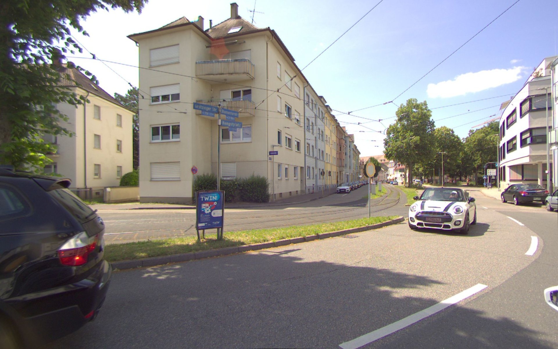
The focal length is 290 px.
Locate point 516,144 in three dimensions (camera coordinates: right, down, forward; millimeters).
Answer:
(25334, -3363, 30810)

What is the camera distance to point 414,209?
31.4 feet

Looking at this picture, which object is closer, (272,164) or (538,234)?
(538,234)

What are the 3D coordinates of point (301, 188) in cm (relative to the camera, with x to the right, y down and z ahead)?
(253, 138, 3530)

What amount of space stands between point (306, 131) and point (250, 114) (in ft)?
49.2

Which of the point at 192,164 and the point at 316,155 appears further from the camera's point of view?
the point at 316,155

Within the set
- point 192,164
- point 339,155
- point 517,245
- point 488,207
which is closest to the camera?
point 517,245

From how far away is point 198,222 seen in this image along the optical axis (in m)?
6.83

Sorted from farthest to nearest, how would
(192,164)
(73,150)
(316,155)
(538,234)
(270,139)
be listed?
(316,155), (73,150), (270,139), (192,164), (538,234)

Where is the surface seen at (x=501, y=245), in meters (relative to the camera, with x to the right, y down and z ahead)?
(5.20, 1.57, 6.76)

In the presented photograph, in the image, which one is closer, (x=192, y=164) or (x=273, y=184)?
(x=192, y=164)

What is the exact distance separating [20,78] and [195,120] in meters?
17.7

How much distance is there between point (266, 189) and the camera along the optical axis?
23457 mm

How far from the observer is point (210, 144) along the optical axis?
24961 millimetres

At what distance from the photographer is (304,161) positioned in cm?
3574

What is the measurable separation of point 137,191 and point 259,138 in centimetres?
1099

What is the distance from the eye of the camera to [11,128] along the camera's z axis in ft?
18.2

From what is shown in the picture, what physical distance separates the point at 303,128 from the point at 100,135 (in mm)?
22495

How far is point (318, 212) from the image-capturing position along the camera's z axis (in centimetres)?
1489

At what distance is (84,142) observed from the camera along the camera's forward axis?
2771cm

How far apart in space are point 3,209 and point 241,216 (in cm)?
1164

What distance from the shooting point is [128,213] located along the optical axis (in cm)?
1521

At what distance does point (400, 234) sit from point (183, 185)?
710 inches
